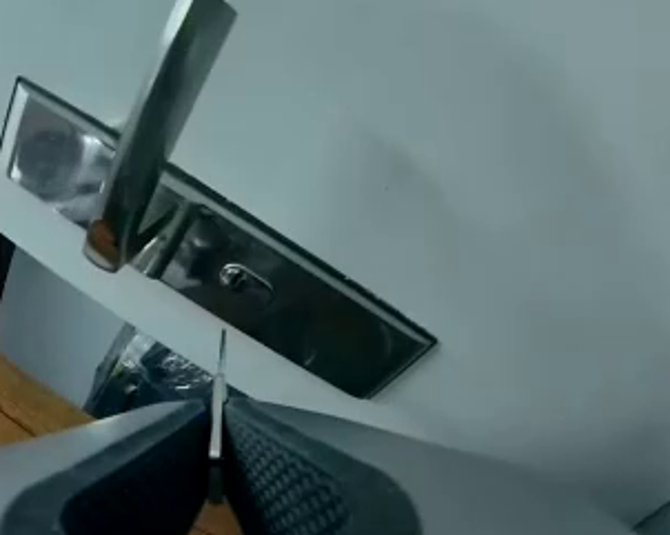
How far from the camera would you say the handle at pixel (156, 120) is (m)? 0.102 m
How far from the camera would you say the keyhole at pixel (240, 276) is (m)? 0.205 m
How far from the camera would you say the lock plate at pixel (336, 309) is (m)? 0.223 m
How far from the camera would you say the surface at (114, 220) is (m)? 0.118 m
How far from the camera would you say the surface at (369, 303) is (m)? 0.224 m
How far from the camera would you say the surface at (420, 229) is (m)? 0.206 m
